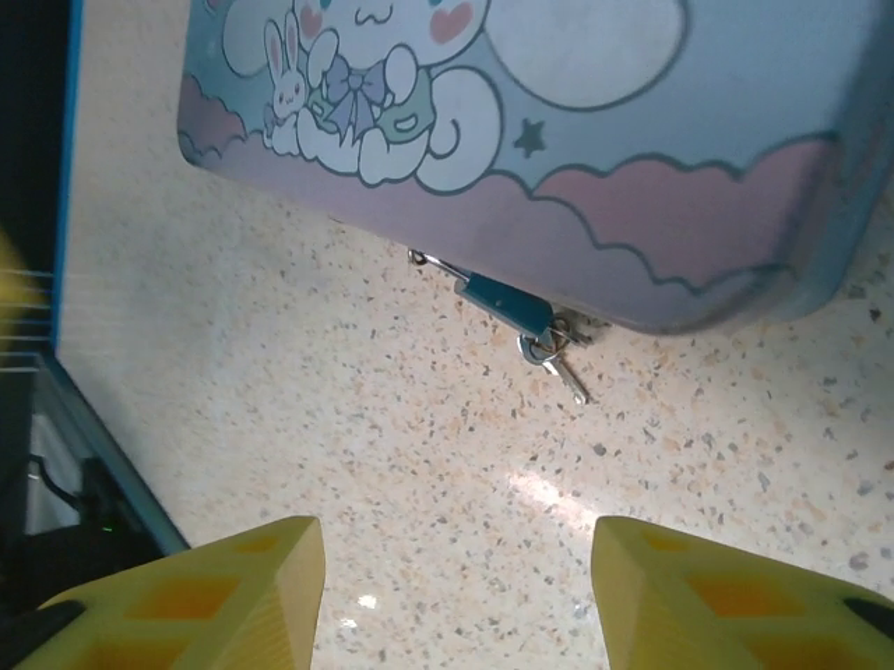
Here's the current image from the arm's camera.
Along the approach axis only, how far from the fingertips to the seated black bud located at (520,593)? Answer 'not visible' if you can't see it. not visible
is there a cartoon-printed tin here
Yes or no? Yes.
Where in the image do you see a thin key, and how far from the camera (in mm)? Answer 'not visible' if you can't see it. (562,370), 165 millimetres
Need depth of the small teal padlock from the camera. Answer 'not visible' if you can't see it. 145 millimetres.
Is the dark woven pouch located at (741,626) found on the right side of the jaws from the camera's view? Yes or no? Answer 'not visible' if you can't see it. not visible
